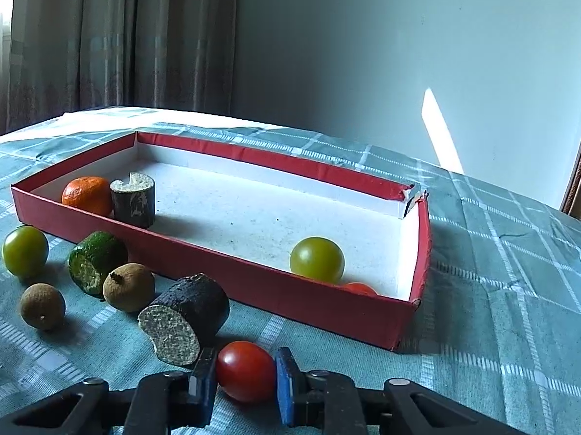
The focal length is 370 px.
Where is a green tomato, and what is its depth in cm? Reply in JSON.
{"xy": [316, 259], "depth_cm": 21.4}
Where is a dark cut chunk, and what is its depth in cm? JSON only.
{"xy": [186, 317], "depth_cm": 16.1}
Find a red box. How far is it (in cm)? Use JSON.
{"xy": [371, 319], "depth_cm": 18.5}
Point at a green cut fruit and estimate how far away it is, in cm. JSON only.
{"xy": [96, 261], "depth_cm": 20.3}
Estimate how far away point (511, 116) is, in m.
0.74
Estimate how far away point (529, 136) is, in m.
0.73
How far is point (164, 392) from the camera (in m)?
0.08
